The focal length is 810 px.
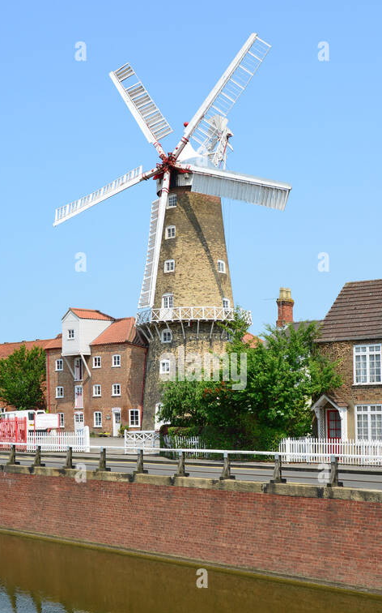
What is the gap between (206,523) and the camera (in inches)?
937

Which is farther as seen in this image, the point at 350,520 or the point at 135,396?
the point at 135,396

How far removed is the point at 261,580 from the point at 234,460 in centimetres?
1305

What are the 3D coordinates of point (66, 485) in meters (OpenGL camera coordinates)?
(-4.60, -6.58, -29.37)

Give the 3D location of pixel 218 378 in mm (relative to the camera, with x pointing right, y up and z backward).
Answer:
(1461, -3873, -43494)

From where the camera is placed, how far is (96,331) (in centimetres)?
6643

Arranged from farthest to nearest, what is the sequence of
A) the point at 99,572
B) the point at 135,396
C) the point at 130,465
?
1. the point at 135,396
2. the point at 130,465
3. the point at 99,572

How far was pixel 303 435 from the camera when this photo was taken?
127 feet

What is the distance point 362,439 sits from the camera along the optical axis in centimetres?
3824

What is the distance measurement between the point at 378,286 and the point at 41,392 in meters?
40.2

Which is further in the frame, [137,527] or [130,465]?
[130,465]

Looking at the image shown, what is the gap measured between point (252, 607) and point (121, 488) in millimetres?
8433

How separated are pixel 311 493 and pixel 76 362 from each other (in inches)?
1841

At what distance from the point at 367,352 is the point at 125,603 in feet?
69.3

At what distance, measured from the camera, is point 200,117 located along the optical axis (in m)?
50.5

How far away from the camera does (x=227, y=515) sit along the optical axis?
2324 cm

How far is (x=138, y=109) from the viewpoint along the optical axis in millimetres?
52448

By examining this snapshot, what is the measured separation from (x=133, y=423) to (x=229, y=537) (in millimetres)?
38506

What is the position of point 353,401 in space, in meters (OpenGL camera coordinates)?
(7.82, -4.57, -38.59)

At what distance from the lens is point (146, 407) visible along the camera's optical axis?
49718 mm

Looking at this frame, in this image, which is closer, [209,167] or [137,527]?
[137,527]

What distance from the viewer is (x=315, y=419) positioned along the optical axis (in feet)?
132

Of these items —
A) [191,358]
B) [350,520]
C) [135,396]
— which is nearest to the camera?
[350,520]
